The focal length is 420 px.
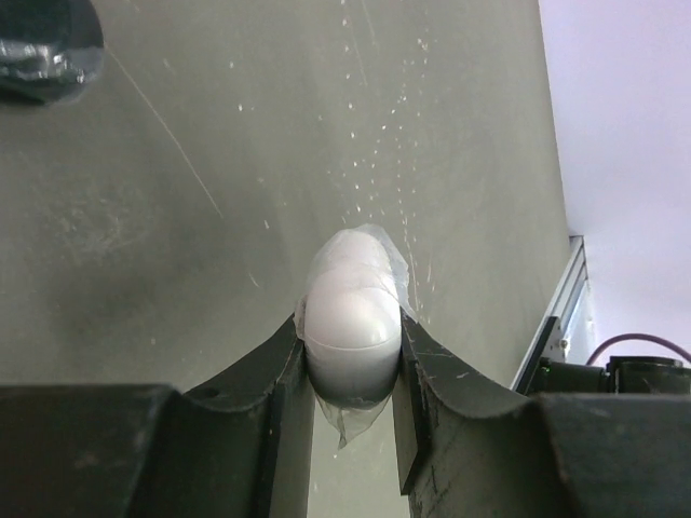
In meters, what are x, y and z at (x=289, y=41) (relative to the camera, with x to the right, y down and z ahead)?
(-0.028, -0.099, 0.190)

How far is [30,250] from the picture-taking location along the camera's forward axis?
11.5 cm

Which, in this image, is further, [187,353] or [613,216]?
[613,216]

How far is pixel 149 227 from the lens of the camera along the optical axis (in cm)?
14.0

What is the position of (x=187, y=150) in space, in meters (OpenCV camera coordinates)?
(-0.059, -0.039, 0.151)

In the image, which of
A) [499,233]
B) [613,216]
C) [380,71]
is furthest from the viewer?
[613,216]

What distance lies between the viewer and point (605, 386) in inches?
15.83

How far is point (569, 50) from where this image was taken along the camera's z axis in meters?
0.557

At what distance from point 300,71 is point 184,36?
5.9cm

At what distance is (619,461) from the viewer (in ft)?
0.098

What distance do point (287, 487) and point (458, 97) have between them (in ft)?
1.037

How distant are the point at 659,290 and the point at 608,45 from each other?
1.198 ft

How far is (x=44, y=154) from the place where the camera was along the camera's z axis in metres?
0.117

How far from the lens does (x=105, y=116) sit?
0.425 feet

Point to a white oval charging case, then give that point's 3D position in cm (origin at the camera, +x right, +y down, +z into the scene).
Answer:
(348, 313), at (-0.1, 1.2, 9.7)

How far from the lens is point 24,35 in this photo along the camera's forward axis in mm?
95

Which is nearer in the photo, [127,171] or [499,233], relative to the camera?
[127,171]

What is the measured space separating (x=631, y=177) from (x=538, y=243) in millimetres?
221
